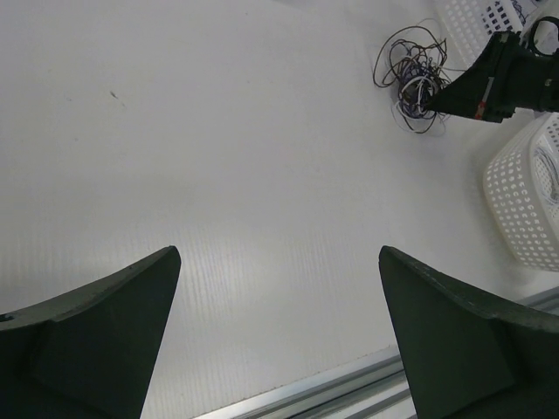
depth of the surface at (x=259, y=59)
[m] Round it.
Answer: 0.37 m
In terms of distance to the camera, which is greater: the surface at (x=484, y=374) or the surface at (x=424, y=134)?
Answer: the surface at (x=424, y=134)
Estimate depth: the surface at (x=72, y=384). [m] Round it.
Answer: 0.08 m
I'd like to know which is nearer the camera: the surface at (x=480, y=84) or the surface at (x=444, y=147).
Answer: the surface at (x=480, y=84)
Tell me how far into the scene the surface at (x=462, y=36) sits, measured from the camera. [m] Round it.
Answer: 0.58 m
